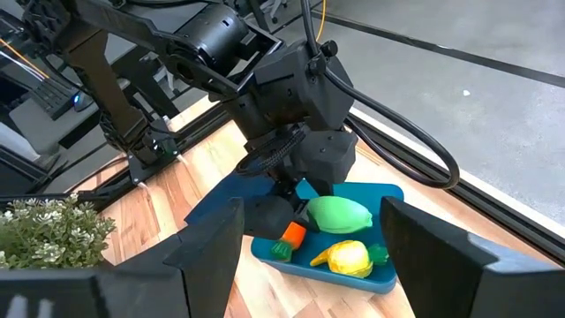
Query: If this image were rotated 180 degrees, which side of the gripper would the yellow lemon be on, right or left?
Result: Left.
Query: If the gripper moved left, as seen from its wrist camera, would that carry it toward the yellow lemon?
Result: No.
